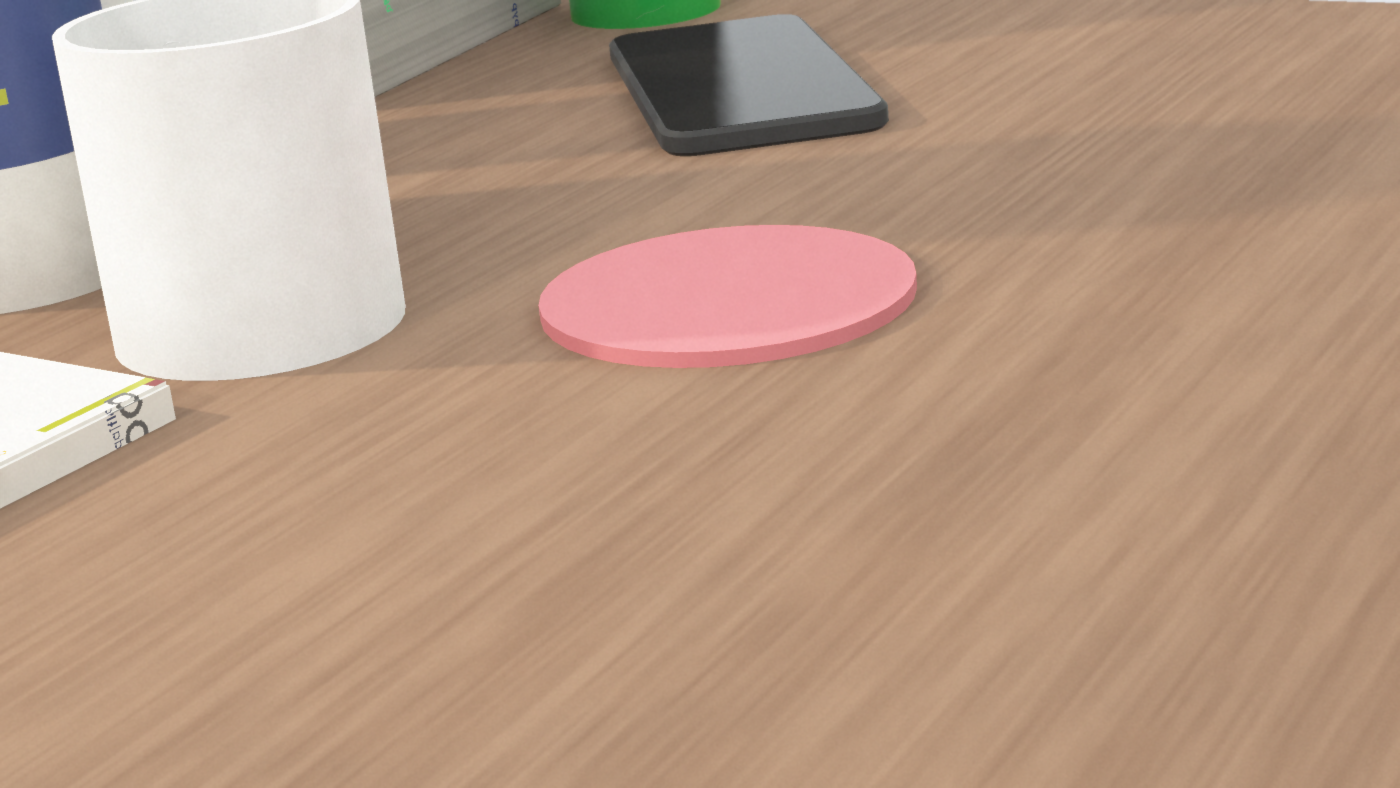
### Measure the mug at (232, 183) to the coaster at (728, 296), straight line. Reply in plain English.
4.9 inches or so.

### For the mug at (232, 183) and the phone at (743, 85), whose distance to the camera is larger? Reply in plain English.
Looks like the phone.

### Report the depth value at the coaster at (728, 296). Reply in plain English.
Looks like 22.7 inches.

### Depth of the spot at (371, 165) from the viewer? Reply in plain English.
About 22.6 inches from the camera.

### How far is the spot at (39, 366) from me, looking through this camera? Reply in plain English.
It's 22.0 inches away.

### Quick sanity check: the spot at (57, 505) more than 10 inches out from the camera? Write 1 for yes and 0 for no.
1

